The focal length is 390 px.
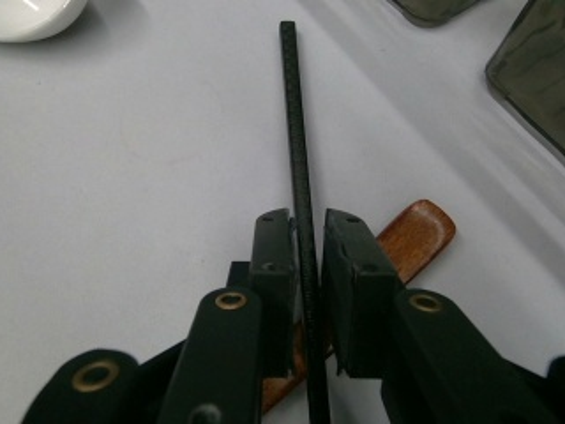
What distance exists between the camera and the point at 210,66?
0.15m

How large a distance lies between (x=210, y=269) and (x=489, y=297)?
82mm

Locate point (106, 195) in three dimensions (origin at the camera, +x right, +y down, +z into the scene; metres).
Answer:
(-0.061, -0.006, 0.130)

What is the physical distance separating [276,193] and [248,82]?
48 mm

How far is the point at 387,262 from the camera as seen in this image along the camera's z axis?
7.3 centimetres

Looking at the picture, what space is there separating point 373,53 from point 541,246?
8.8 cm

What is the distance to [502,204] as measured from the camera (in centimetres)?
12.3

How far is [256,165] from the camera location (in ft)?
0.43

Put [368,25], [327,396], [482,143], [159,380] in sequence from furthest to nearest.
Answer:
1. [368,25]
2. [482,143]
3. [327,396]
4. [159,380]

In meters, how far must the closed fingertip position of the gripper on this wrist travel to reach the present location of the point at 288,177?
0.03

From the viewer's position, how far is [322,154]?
13.2cm

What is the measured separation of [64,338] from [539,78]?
6.47 inches

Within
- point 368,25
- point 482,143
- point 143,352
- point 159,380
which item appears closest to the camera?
point 159,380

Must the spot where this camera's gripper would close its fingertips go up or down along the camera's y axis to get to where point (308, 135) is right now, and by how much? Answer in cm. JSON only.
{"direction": "up", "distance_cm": 3.4}

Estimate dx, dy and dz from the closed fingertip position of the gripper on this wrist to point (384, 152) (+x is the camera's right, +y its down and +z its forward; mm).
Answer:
(30, -27, 19)

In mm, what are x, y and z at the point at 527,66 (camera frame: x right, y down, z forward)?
(76, -45, 121)

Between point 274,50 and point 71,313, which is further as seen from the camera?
point 274,50

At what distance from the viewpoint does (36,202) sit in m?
0.13

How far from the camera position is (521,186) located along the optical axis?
0.409 ft

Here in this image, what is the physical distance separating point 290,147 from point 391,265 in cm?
7.0

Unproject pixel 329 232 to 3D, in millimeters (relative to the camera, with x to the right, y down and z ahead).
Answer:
(11, 5, 89)

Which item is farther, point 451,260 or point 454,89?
point 454,89

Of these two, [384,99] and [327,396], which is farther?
[384,99]

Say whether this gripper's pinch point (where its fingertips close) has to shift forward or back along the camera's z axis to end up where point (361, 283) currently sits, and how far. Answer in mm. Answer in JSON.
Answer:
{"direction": "back", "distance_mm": 43}

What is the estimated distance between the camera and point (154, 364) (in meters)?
0.06

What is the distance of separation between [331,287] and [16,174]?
0.12m

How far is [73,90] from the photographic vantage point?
148 mm
